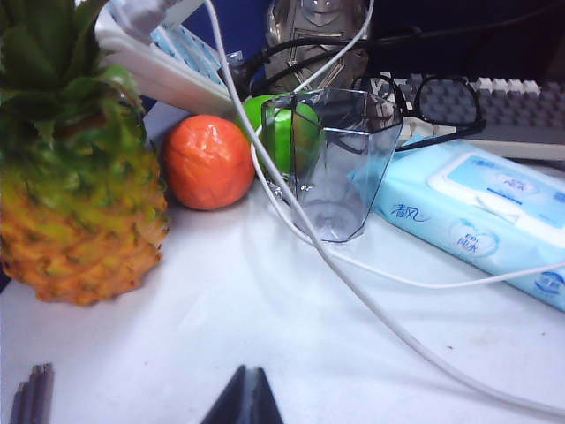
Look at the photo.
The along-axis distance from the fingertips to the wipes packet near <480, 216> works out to 0.193 m.
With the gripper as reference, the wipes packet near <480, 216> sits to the right.
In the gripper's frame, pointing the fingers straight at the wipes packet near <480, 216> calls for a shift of 0.147 m right and 0.066 m down.
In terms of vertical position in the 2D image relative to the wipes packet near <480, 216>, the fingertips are further down.
